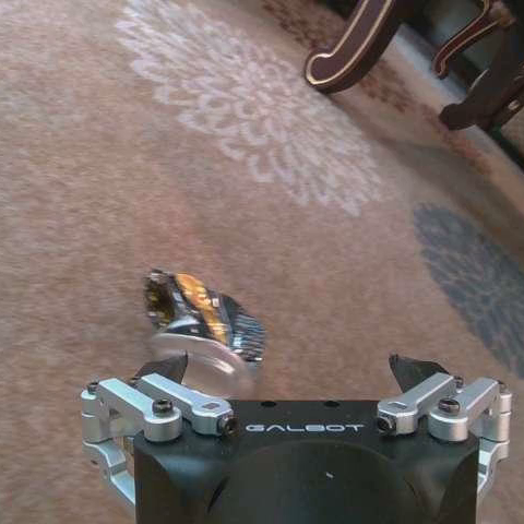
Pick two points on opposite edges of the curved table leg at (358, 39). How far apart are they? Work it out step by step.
Real span: about 7.8 cm
Edge pixels: (346, 28), (379, 58)
Apparent span = sqrt((379 - 346)^2 + (58 - 28)^2) = 45 px
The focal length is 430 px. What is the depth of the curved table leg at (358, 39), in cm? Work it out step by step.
Distance = focal length * real span / apparent span = 430 * 7.8 / 45 = 74.5 cm
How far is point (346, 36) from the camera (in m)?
0.744
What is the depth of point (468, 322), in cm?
55.6
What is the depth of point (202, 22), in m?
0.681
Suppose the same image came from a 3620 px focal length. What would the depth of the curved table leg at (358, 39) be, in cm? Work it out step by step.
Distance = focal length * real span / apparent span = 3620 * 7.8 / 45 = 627.5 cm
